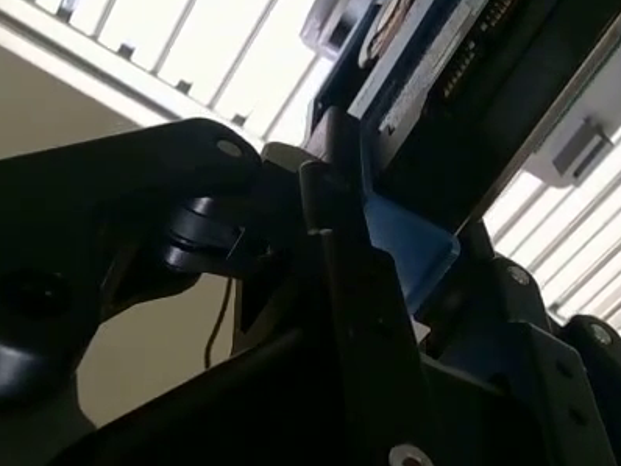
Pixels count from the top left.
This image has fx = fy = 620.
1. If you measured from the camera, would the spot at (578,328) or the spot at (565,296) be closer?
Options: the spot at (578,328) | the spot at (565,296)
the spot at (578,328)
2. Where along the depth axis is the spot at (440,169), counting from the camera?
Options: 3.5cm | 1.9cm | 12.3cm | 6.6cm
12.3cm
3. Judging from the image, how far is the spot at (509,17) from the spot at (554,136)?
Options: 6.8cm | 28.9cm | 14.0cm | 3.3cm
28.9cm
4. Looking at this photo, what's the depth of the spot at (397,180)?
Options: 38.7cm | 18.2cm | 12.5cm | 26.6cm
12.5cm
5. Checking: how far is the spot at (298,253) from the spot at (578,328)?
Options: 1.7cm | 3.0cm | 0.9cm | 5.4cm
5.4cm
